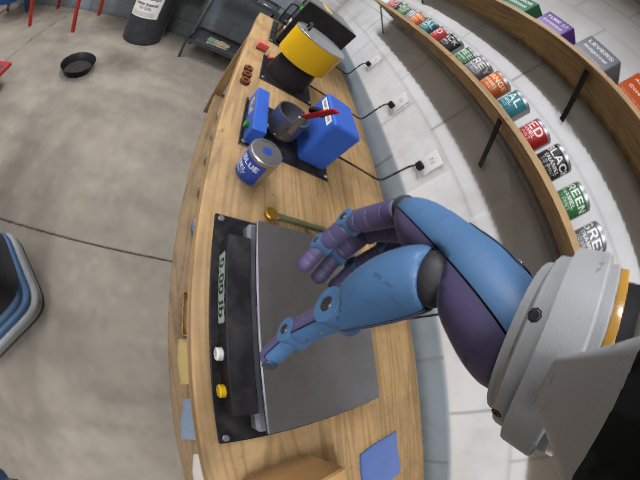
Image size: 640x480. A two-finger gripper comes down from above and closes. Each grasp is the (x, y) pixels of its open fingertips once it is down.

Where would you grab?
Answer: [[244, 147], [275, 173]]

